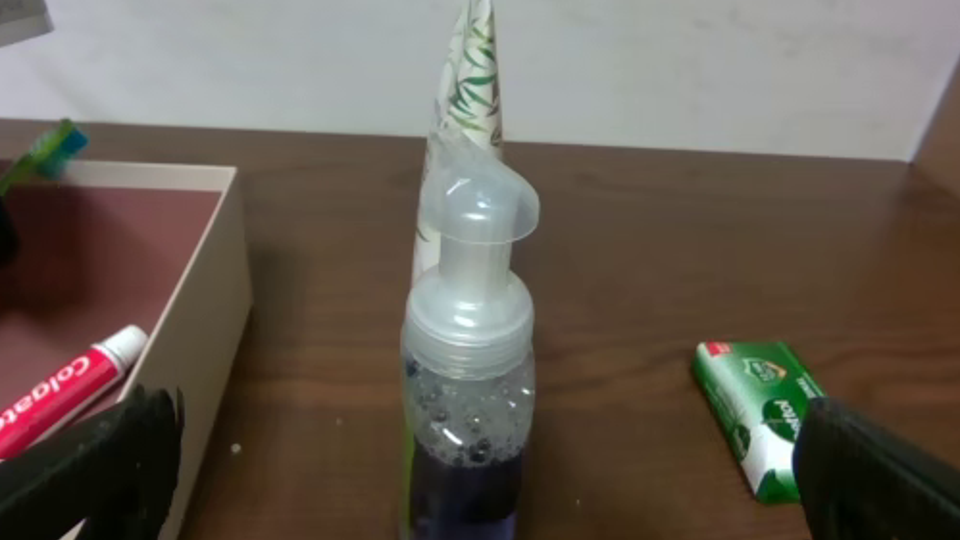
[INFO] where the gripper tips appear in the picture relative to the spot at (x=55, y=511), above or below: above
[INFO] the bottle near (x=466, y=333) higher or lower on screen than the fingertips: higher
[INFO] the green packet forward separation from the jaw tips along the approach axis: 18.3 centimetres
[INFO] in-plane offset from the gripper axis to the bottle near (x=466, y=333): left by 0.6 centimetres / down by 3.6 centimetres
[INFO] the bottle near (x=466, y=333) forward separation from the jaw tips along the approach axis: 8.1 centimetres
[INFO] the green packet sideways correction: right by 13.8 centimetres
